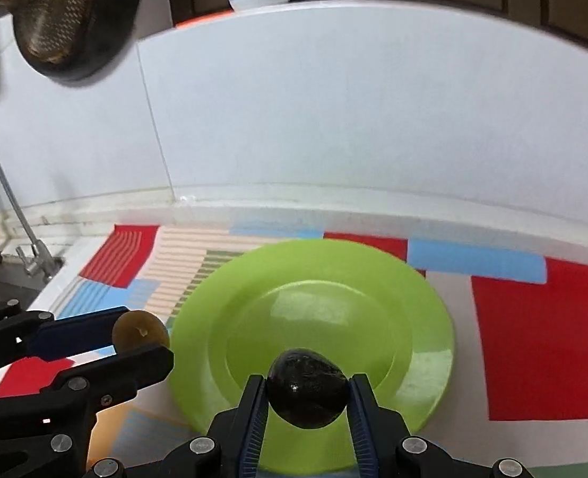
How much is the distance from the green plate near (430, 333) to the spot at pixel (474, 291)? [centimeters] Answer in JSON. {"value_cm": 8.6}
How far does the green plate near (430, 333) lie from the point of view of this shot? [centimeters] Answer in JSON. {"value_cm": 21.9}
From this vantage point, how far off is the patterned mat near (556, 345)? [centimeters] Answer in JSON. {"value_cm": 20.5}
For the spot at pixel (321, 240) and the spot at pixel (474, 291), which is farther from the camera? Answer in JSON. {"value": "spot at pixel (321, 240)"}
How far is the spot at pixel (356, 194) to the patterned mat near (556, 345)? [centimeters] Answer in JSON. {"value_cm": 24.1}
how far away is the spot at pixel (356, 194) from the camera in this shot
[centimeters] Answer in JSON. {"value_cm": 32.4}
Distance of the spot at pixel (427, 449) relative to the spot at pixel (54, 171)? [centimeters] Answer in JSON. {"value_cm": 56.1}
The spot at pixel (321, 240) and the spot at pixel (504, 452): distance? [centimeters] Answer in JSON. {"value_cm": 24.5}
